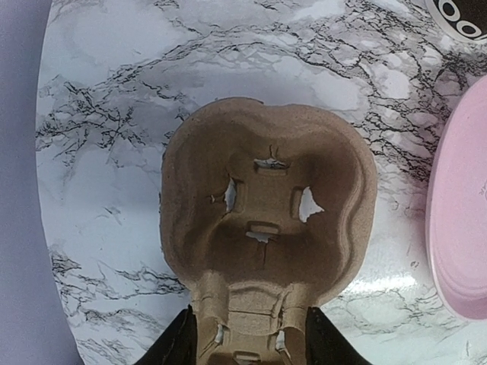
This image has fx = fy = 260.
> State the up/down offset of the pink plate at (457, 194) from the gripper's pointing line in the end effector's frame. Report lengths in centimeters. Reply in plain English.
The pink plate is 2.3 cm up.
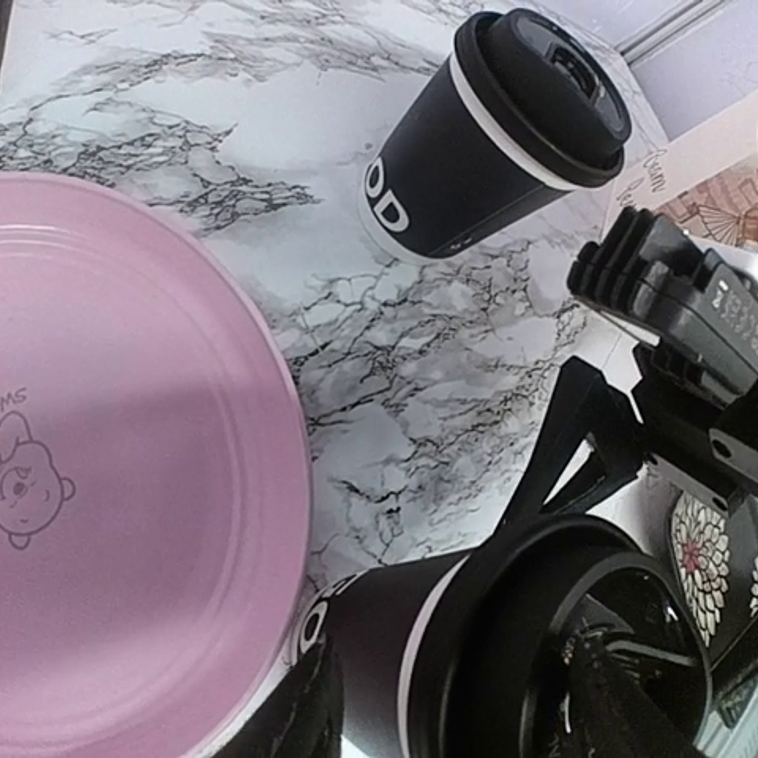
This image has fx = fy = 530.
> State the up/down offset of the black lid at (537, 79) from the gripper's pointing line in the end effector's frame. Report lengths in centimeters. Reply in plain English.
The black lid at (537, 79) is 11.7 cm up.
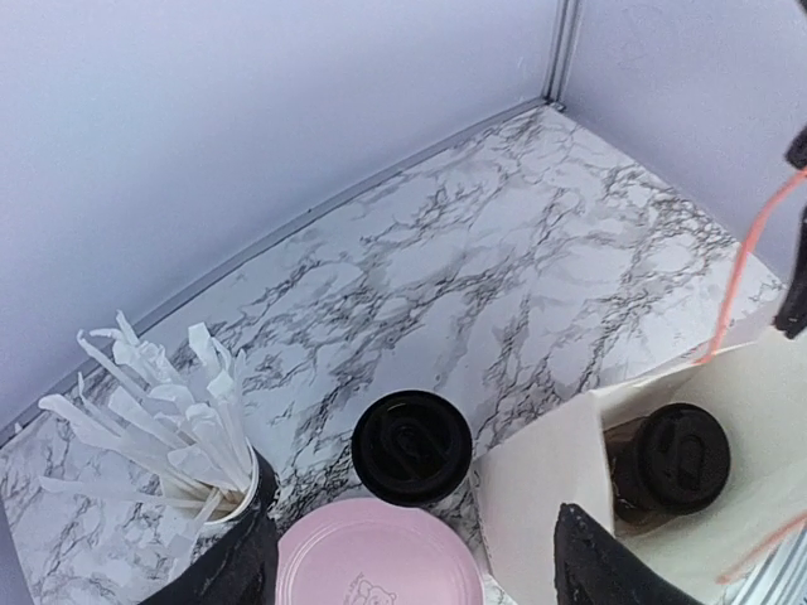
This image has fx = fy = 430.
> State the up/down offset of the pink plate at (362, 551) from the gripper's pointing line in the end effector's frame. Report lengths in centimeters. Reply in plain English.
The pink plate is 26.0 cm down.
